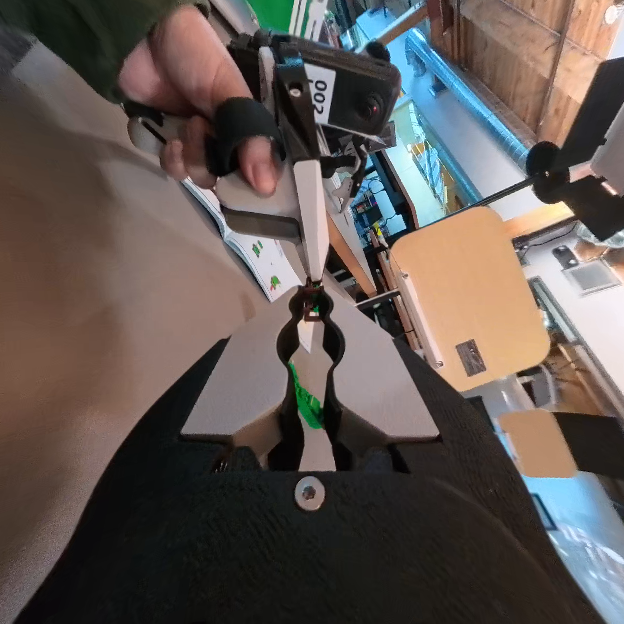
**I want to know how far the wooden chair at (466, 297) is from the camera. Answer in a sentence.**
From where the picture was taken, the wooden chair at (466, 297) is about 0.53 metres away.

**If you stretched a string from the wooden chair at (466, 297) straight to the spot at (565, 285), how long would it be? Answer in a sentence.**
Measured in 3D, the distance from the wooden chair at (466, 297) to the spot at (565, 285) is 3.97 metres.

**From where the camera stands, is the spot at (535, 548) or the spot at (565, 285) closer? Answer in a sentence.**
From the camera's viewpoint, the closer of the spot at (535, 548) and the spot at (565, 285) is the spot at (535, 548).

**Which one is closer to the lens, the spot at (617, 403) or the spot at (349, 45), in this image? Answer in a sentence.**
From the camera's viewpoint, the closer of the spot at (617, 403) and the spot at (349, 45) is the spot at (617, 403).

